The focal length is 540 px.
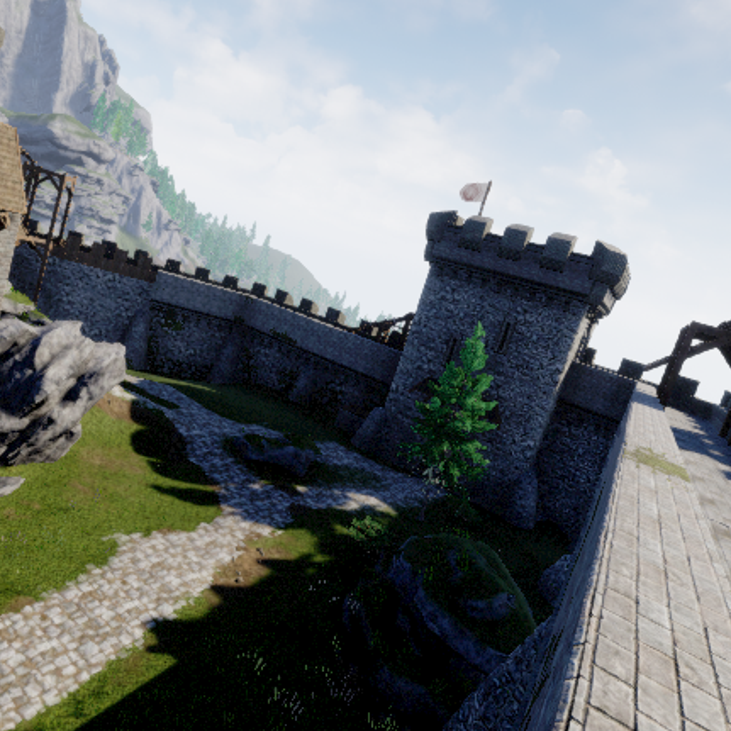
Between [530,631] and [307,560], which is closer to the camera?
[530,631]

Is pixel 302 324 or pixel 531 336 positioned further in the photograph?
pixel 302 324

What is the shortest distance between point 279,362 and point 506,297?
20.5m

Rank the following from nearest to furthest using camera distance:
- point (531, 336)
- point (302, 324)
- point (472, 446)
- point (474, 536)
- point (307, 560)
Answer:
point (307, 560) < point (472, 446) < point (474, 536) < point (531, 336) < point (302, 324)

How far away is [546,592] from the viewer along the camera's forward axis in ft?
90.4

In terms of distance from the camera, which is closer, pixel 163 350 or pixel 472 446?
pixel 472 446

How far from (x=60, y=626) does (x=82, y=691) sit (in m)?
2.12

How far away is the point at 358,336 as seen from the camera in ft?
142

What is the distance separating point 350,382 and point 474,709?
101 feet

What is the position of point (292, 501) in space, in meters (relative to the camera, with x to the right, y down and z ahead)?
(-3.70, 6.56, 26.77)

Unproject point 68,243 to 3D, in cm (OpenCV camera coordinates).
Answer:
(-2507, -1028, 4234)

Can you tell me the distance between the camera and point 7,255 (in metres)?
20.1

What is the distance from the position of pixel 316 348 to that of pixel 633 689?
4219cm

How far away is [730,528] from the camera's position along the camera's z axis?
1141 centimetres

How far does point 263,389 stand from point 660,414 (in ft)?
108

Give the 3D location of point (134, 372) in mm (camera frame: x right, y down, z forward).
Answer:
(-18512, 529, 41460)

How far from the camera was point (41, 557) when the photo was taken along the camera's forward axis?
16.5 m

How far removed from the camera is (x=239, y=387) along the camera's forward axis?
44.6m

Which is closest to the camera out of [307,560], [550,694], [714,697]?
[714,697]

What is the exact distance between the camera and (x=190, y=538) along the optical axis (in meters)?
20.9

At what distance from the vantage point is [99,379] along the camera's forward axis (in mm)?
19763

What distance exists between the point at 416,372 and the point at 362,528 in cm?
1500

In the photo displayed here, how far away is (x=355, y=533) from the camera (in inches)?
947
